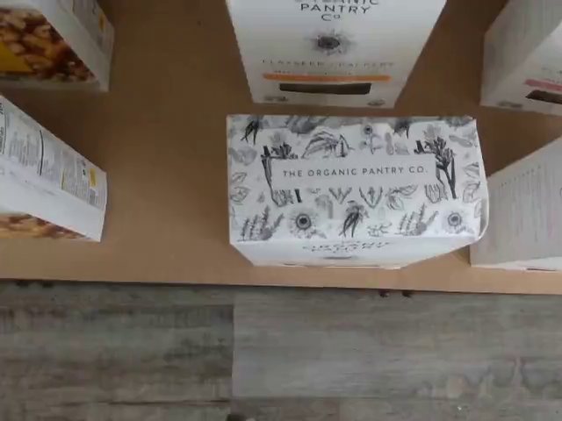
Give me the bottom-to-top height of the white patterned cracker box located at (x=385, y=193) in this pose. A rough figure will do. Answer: 19 cm
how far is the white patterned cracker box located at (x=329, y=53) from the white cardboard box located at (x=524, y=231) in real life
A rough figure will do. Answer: 17 cm
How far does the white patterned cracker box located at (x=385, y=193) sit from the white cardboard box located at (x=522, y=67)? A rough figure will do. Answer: 20 cm
